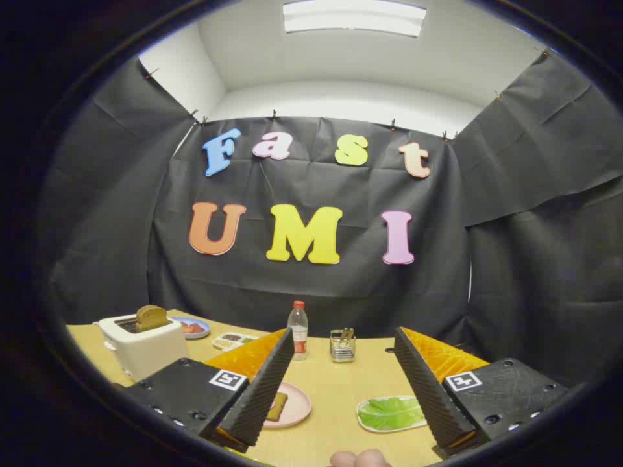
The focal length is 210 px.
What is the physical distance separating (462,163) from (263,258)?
1.302m

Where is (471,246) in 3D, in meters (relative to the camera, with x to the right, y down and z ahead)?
(0.841, 0.081, 0.872)

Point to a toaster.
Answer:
(143, 347)

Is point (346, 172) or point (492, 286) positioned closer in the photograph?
point (492, 286)

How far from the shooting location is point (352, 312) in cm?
91.4

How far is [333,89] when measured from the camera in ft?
4.425

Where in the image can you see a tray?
[368,421]

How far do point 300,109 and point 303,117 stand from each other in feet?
0.508

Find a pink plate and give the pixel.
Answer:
(295, 405)

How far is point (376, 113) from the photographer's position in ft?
3.956

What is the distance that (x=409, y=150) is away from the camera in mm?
1090

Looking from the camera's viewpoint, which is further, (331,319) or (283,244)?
(283,244)

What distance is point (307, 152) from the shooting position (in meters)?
1.138

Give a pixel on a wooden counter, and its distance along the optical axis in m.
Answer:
[334,388], 0.370 m

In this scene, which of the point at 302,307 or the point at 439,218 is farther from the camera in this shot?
the point at 439,218

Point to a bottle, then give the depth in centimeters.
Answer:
[298,329], 55.2 centimeters

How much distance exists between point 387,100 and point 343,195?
3.694 feet

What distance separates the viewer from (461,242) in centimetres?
89.3

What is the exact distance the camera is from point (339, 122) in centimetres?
116.9

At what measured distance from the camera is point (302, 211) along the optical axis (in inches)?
41.41

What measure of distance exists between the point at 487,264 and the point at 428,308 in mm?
397

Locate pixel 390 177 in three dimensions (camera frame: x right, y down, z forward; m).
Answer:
(0.428, -0.365, 1.069)

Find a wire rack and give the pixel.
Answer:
(342,346)
